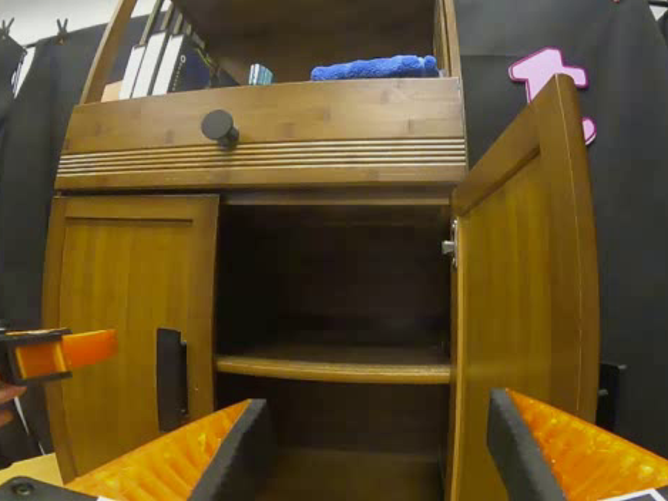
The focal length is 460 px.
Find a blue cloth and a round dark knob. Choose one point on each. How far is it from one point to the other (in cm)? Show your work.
Blue cloth: at (390, 67), depth ≈ 60.0 cm
Round dark knob: at (220, 127), depth ≈ 51.2 cm
Difference in the image plane ≈ 23.2 cm
Depth difference = 60.0 - 51.2 = 8.8 cm
Straight-line distance = √(difference in the image plane² + depth difference²) = √(23.2² + 8.8²) = 24.8 cm
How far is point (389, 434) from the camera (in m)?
0.713
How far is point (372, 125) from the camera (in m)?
0.530
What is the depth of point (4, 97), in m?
1.052
